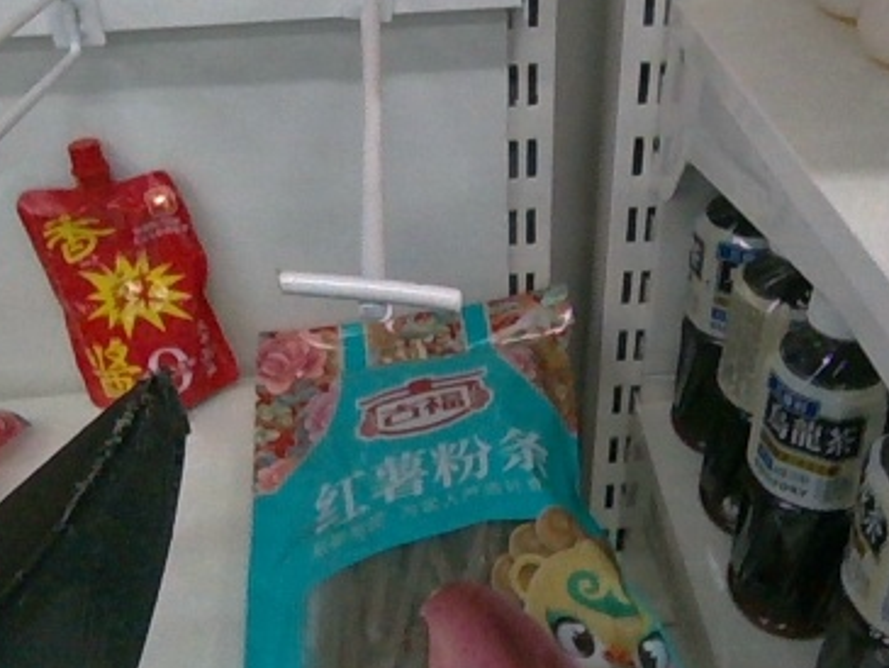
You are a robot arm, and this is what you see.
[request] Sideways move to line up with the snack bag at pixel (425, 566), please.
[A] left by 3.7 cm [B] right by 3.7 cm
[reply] [A]
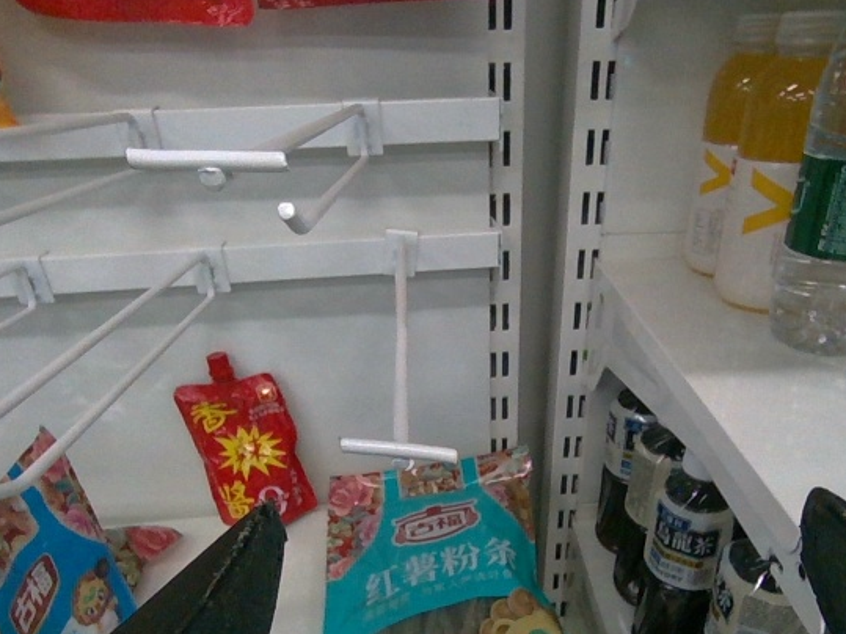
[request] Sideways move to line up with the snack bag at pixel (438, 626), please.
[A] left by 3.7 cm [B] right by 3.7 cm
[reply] [A]
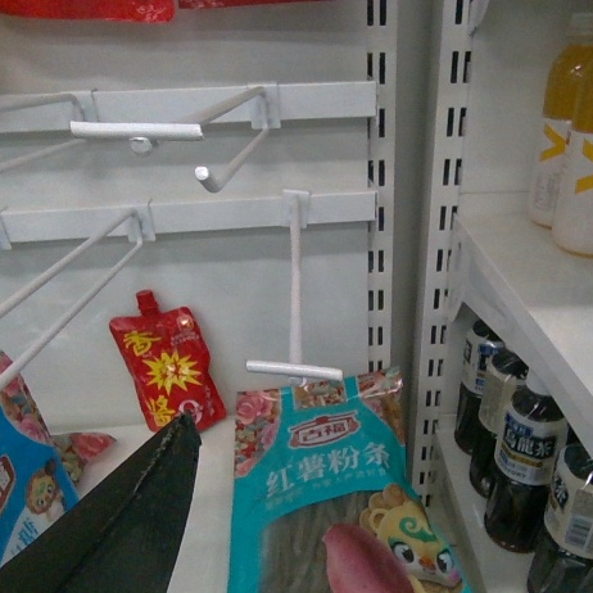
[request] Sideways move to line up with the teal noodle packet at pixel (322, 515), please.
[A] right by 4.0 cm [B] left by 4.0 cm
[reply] [B]
